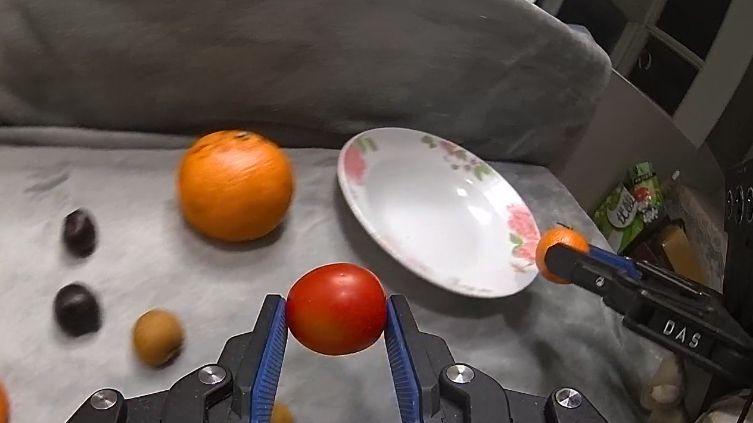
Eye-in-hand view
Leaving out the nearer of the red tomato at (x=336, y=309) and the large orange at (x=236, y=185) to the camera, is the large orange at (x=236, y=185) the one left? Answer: yes
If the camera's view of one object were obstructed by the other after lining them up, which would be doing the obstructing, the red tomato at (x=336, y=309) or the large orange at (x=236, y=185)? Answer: the red tomato
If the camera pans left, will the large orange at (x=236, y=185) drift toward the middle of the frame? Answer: yes
